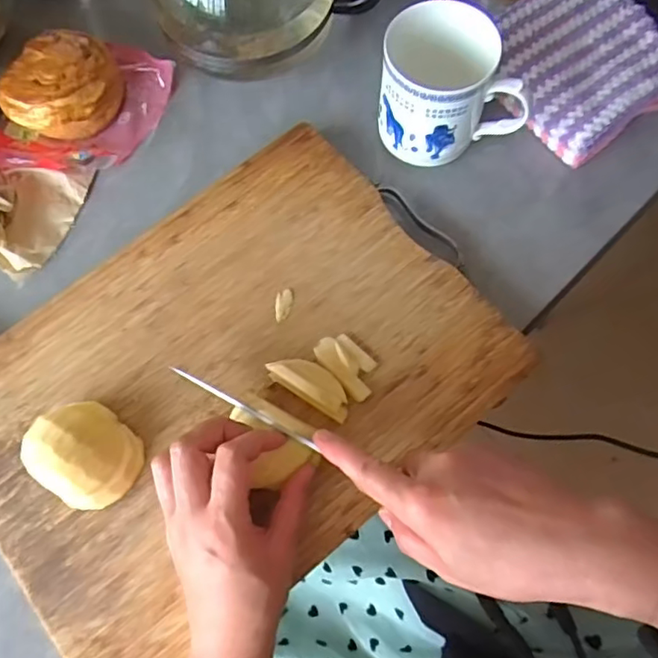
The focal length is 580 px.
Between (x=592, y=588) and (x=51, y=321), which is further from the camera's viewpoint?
(x=51, y=321)

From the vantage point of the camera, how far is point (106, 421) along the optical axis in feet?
1.30

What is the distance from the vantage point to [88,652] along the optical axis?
36.9 cm

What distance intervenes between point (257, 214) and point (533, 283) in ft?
0.74

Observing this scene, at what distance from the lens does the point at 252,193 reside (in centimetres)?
46.8

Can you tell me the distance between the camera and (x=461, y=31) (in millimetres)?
405

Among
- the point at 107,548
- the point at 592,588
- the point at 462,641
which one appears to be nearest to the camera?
the point at 592,588

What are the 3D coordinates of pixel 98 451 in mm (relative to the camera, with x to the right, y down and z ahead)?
(-152, 81, 382)

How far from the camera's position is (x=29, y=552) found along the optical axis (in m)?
0.39

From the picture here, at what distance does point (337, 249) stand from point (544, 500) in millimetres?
242

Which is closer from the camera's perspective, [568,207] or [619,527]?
[619,527]

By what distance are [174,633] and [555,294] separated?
14.28 inches

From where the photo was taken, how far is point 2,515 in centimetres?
39.6

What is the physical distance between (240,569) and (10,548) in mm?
180

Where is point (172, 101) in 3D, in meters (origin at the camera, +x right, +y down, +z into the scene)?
(-0.140, -0.204, 0.519)

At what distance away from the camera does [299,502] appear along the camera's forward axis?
1.197ft

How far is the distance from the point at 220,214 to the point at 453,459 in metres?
0.27

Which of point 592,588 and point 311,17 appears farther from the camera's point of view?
point 311,17

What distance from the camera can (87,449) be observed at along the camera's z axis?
0.38 meters

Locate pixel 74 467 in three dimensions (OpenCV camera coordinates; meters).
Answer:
(-0.164, 0.089, 0.372)

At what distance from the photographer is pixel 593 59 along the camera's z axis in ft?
1.56

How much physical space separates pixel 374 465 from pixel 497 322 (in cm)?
16.1

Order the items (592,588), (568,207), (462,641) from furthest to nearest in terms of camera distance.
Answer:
(568,207)
(462,641)
(592,588)
